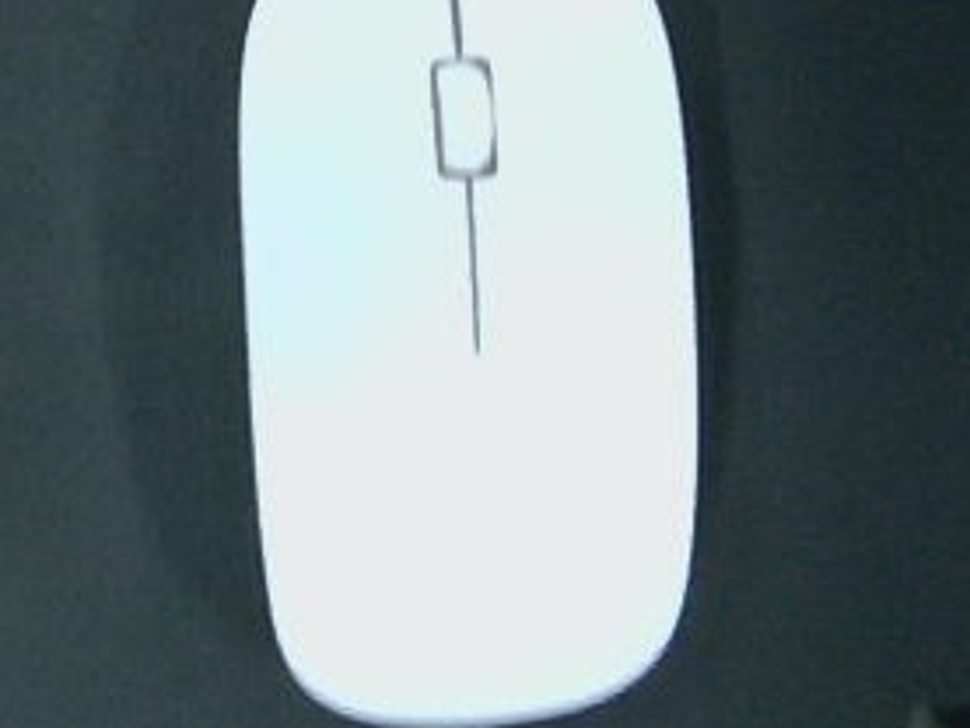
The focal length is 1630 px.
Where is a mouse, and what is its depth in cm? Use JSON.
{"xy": [467, 267], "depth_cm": 21.7}
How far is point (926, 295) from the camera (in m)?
0.236
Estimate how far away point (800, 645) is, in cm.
24.2
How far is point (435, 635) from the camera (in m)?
0.223
